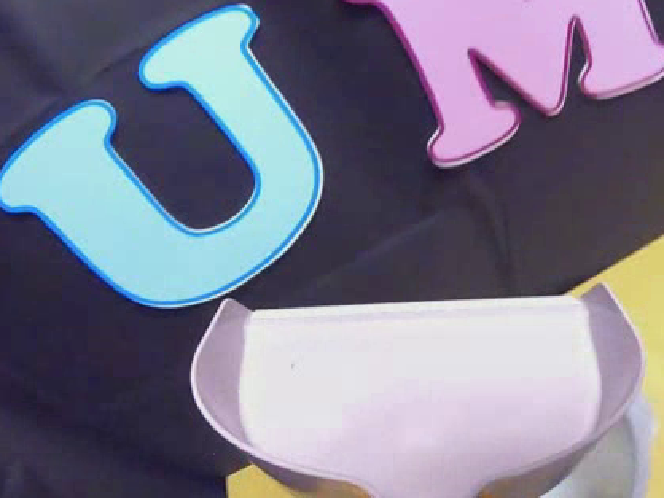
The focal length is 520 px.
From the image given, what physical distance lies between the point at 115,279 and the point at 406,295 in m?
0.343

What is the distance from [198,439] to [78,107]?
0.539 m

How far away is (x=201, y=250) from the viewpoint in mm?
538

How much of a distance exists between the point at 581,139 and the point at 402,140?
22.1 centimetres

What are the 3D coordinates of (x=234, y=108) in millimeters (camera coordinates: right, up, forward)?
(-94, 151, 463)

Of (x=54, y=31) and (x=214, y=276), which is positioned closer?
(x=54, y=31)

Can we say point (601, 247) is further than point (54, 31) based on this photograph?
Yes

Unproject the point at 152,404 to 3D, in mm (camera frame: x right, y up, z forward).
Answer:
(-257, -233, 646)

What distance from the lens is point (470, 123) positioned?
50.6 centimetres

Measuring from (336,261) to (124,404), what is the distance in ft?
1.236

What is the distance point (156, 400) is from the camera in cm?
64.3

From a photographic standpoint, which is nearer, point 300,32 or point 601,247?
point 300,32

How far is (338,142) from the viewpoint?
499 mm

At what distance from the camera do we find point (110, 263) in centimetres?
52.6

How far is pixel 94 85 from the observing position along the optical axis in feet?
1.409

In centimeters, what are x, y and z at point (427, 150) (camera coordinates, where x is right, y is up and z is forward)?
(9.6, 11.9, 51.8)

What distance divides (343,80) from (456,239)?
247 mm

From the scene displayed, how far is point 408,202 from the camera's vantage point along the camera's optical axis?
1.793 feet

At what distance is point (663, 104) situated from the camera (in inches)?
20.64

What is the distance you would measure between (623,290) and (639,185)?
174 millimetres

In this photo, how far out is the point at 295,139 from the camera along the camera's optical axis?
48.9 centimetres
